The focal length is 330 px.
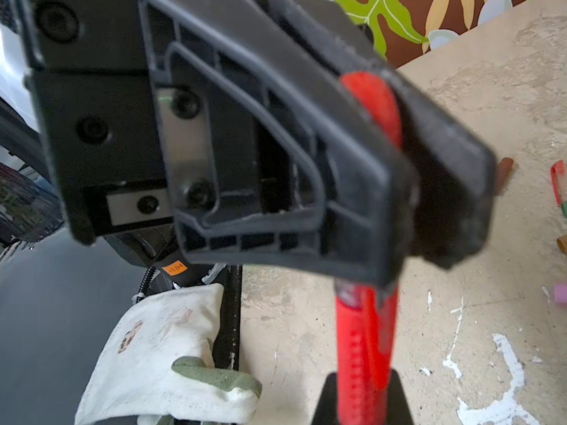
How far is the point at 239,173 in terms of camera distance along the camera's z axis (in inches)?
3.59

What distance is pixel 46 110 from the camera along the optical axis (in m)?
0.094

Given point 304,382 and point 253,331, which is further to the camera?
point 253,331

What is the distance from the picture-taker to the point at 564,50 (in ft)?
1.201

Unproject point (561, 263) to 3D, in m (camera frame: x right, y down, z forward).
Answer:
(0.218, 0.038, 0.225)

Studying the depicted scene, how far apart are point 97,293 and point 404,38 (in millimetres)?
623

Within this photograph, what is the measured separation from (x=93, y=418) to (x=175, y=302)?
4.25 inches

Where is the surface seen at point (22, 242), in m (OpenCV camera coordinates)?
(-0.530, 0.056, 0.833)

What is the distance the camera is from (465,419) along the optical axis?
0.205 metres

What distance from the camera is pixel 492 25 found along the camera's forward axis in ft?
1.599

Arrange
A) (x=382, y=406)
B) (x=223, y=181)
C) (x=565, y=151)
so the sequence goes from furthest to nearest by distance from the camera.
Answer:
(x=565, y=151)
(x=223, y=181)
(x=382, y=406)

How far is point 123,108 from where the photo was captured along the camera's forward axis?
0.320 ft

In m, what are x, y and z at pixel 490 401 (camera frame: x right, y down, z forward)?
(0.138, 0.118, 0.202)

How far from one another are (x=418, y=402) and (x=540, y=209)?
7.41 inches

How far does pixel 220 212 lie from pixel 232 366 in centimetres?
28.4

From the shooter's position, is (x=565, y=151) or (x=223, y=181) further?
(x=565, y=151)

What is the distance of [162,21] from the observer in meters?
0.082

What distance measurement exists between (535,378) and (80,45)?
27.5 centimetres

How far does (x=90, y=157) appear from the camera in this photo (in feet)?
0.330

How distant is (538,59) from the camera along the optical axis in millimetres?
381

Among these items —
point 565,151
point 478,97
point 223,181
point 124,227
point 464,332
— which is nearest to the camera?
point 223,181

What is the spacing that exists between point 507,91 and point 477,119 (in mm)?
58
